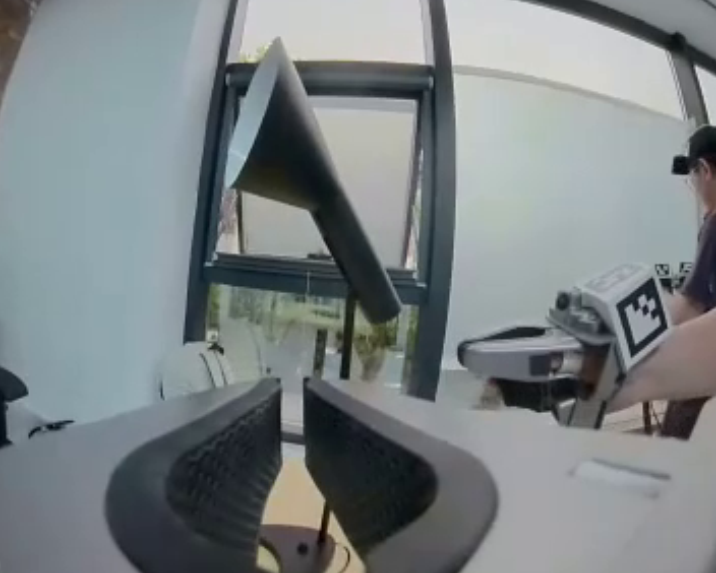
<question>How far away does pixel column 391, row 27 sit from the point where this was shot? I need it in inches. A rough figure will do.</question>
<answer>about 44 in</answer>
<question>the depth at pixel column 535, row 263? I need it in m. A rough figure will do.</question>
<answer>about 1.26 m</answer>
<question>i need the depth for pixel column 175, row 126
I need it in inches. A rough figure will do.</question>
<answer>about 31 in</answer>
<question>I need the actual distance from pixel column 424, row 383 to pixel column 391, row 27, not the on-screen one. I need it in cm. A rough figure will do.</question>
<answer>about 152 cm</answer>
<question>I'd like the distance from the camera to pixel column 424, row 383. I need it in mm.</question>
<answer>about 1177 mm</answer>
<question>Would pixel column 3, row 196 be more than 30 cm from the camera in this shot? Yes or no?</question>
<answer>yes</answer>
